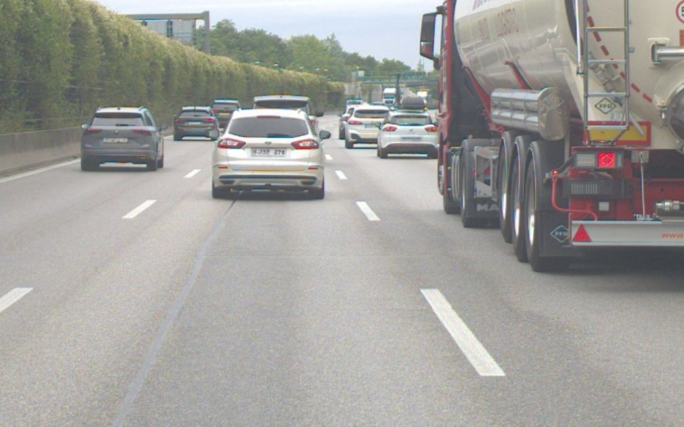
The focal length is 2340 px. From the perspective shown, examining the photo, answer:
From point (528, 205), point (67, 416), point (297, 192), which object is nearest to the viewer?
point (67, 416)

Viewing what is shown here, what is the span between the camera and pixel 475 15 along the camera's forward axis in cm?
3104

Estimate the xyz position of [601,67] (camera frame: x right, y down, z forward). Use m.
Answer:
(2.07, -1.15, 18.63)

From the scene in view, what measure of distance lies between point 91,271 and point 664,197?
5525mm

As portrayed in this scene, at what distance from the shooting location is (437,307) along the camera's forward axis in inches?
697

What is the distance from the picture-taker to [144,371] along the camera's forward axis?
13454 mm

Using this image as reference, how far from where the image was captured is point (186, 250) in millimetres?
24165

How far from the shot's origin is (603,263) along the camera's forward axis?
1955 centimetres

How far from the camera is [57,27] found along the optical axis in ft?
196

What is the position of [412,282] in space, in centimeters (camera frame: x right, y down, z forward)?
(60, 59, 1987)

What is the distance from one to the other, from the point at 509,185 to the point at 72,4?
3846 cm

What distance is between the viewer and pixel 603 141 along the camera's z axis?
19.5 metres

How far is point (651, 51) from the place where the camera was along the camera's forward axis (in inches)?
706

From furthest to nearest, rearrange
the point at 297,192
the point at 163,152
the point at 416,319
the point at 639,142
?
the point at 163,152 > the point at 297,192 > the point at 639,142 > the point at 416,319

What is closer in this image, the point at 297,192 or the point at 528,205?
the point at 528,205

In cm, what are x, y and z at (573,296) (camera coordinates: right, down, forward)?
(186, 66, 1882)

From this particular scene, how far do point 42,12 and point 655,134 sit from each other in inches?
1632

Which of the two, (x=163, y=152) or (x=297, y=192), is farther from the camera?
(x=163, y=152)

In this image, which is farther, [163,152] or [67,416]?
[163,152]

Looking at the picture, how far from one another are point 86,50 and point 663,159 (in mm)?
47019

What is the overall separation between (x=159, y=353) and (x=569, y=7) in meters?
6.79

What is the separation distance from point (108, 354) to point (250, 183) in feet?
71.7

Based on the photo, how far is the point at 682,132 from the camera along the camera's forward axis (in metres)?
18.3
